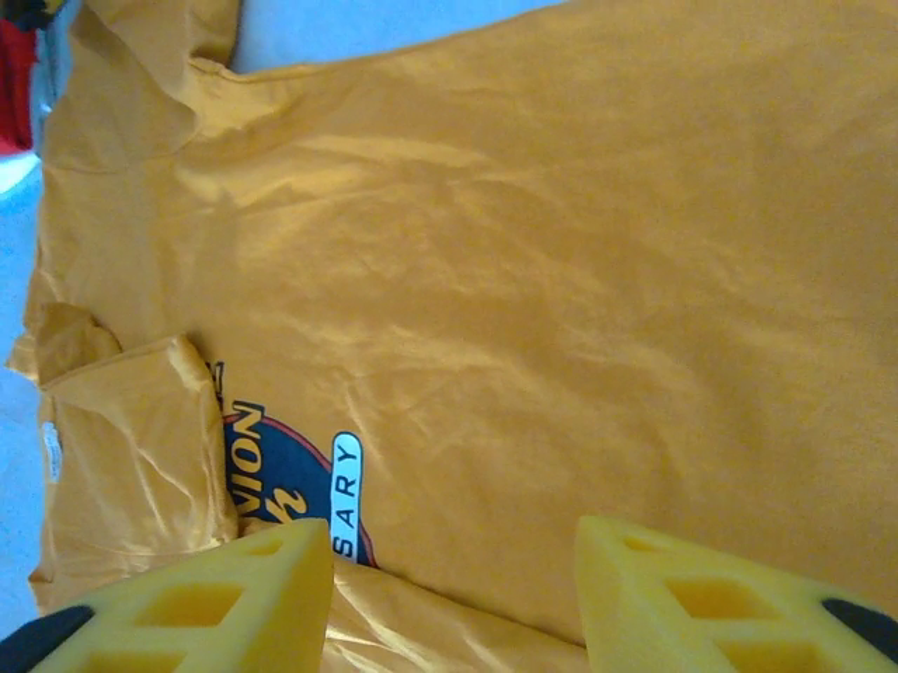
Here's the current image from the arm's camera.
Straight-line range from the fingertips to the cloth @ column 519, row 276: 13.1 centimetres.
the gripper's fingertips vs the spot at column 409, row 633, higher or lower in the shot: Higher.
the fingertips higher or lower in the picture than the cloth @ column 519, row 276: Lower.
